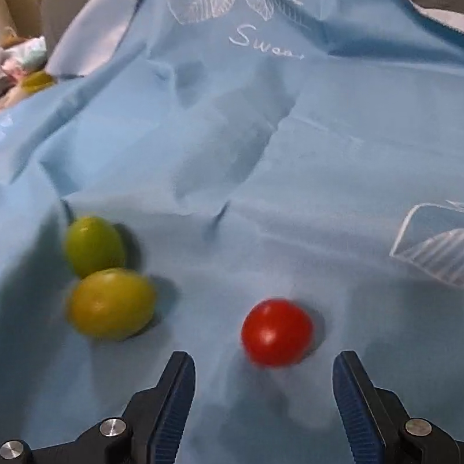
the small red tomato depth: 13.9cm
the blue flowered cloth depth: 21.6cm
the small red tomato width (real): 3.0cm
